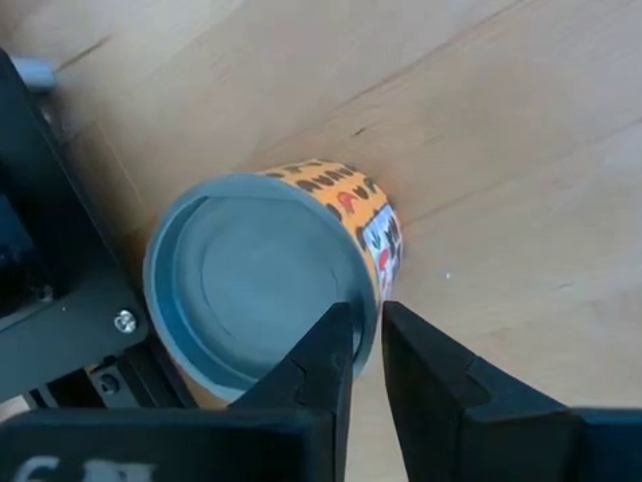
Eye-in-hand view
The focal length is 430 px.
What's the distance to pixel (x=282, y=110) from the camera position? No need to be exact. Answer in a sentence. Pixel (x=282, y=110) is at a depth of 6 in.
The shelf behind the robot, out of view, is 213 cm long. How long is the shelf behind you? 213 cm
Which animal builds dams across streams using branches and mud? A beaver
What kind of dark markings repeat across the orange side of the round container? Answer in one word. Spots
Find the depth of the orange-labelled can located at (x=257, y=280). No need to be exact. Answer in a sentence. The orange-labelled can located at (x=257, y=280) is at a depth of 5 in.
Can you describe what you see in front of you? I see a round container with a grey-blue rim and a patterned orange side, resting on a light wooden surface. My dark gripper fingers are at its near edge, and some black equipment with a screw is on the left.
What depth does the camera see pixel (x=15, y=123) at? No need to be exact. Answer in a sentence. The z-distance from the camera to pixel (x=15, y=123) is 6 in.
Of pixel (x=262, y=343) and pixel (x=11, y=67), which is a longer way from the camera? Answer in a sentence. When pixel (x=262, y=343) and pixel (x=11, y=67) are compared by camera distance, the farther is pixel (x=11, y=67).
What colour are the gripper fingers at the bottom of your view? The gripper fingers are black.
